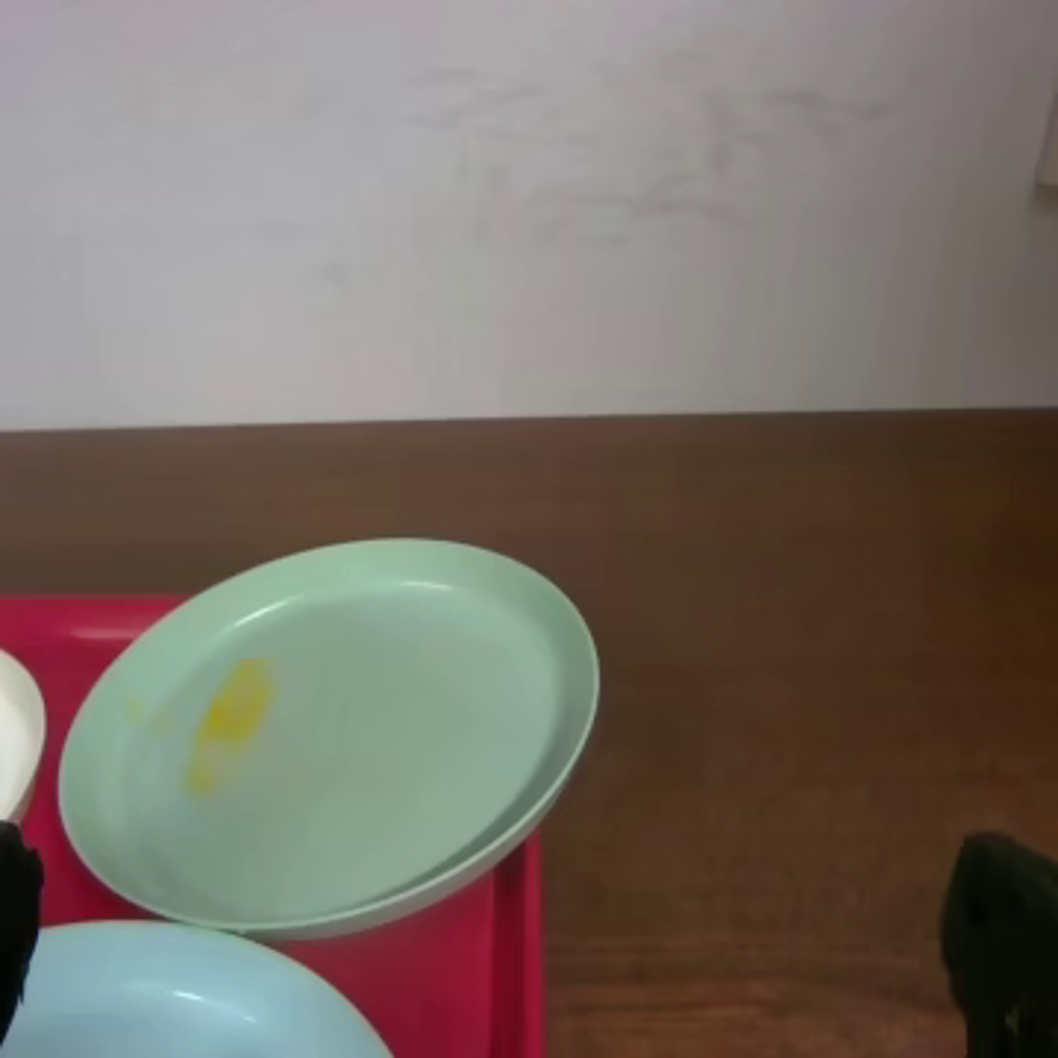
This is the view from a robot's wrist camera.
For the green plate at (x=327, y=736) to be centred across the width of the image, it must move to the right.
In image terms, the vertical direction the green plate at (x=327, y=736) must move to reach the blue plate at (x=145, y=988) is down.
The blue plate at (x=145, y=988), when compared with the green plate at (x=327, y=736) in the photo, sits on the left.
